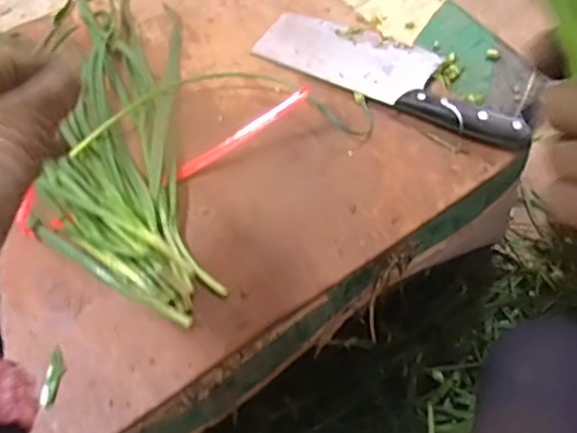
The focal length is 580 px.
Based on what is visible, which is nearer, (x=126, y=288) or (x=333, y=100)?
(x=126, y=288)

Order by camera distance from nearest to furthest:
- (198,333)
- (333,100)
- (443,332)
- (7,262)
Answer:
1. (198,333)
2. (7,262)
3. (333,100)
4. (443,332)

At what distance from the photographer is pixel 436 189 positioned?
0.491 m

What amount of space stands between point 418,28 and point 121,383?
45.3cm

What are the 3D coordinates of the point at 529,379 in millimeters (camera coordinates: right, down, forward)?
(192, 129, 443)

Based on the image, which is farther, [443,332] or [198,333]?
[443,332]

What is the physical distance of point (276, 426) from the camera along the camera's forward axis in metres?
0.731

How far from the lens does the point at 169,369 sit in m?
0.439

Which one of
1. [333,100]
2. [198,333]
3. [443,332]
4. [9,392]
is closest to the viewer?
[9,392]

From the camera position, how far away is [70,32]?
0.637 m

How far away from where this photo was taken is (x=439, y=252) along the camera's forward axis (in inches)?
25.30

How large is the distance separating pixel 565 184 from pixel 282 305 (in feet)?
0.832

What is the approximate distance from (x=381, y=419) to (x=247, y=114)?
15.04 inches

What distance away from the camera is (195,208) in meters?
0.507

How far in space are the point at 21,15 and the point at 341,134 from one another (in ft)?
3.331

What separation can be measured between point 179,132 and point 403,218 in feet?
0.721

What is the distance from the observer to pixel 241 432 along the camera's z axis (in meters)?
0.752

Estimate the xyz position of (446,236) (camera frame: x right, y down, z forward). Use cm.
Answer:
(17.9, 2.3, 64.2)

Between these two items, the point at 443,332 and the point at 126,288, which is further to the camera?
the point at 443,332

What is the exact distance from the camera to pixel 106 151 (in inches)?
21.27

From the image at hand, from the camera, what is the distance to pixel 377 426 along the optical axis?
2.182 ft

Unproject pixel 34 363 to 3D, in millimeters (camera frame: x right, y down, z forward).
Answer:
(-192, 113, 450)

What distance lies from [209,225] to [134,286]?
8.0cm
